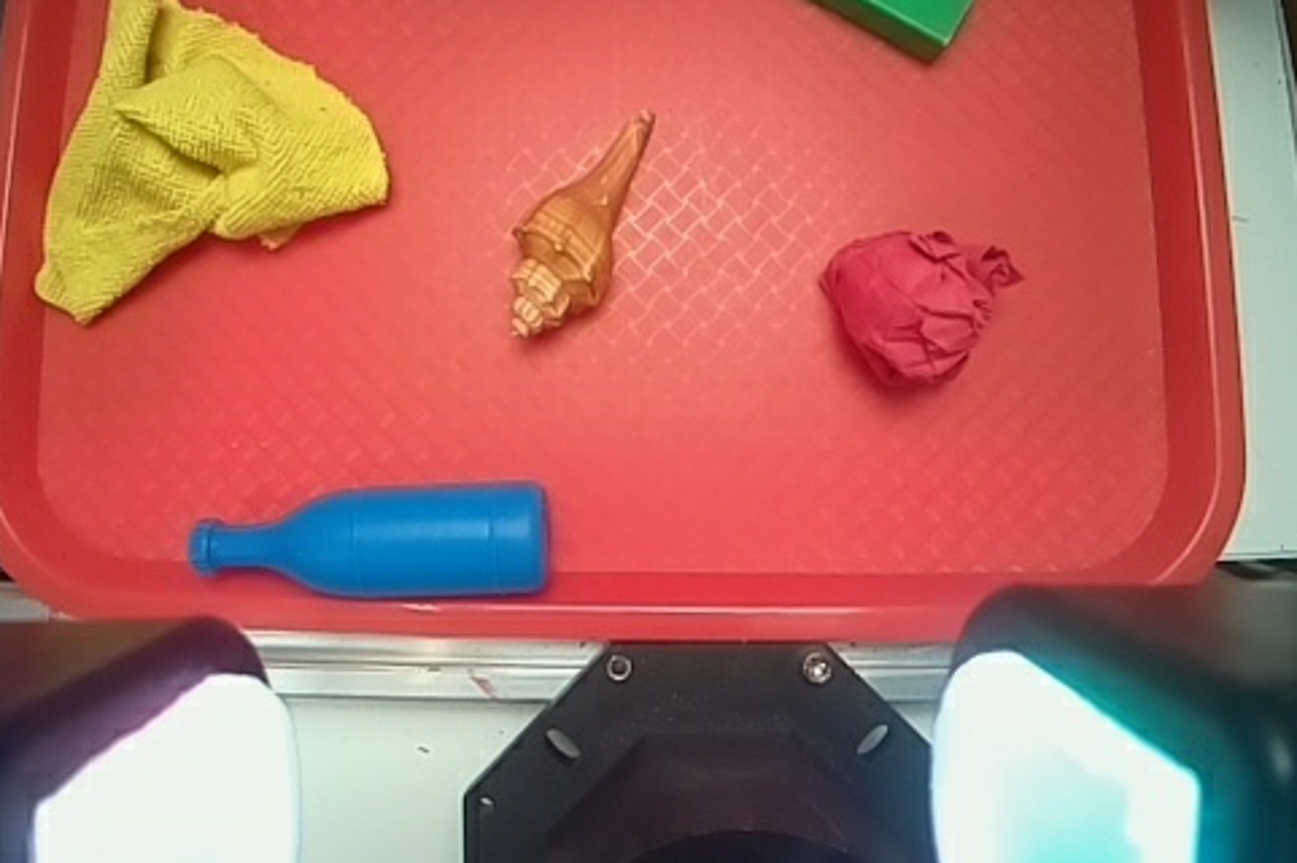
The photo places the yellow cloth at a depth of 12 inches.
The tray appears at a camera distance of 12 inches.
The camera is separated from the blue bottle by 11 inches.
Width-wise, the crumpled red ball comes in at 2 inches.
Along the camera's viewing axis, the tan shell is 12 inches out.
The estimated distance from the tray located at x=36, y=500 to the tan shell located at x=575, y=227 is 8 inches.
